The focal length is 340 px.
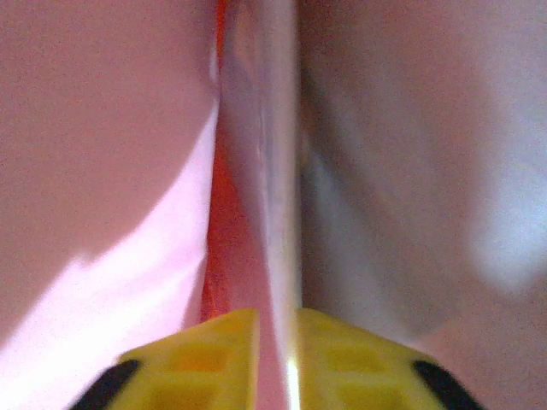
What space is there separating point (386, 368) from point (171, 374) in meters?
0.040

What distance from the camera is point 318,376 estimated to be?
0.195ft

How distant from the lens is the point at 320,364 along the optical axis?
0.063 meters

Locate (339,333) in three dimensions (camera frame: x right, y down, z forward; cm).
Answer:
(1.6, 2.9, 7.5)

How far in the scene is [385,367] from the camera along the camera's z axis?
0.210ft

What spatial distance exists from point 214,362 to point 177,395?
13mm

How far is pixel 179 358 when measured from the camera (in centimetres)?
7.0

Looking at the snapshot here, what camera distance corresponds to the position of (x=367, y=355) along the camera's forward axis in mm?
71

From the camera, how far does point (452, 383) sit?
5.7 cm

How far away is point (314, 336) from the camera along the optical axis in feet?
0.242

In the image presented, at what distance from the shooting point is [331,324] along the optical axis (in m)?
0.080

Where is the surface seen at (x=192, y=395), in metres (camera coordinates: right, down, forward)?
(-0.014, 0.035, 0.060)

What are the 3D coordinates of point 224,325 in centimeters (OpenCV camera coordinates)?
(-1.1, 2.9, 8.0)

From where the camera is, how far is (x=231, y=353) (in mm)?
68
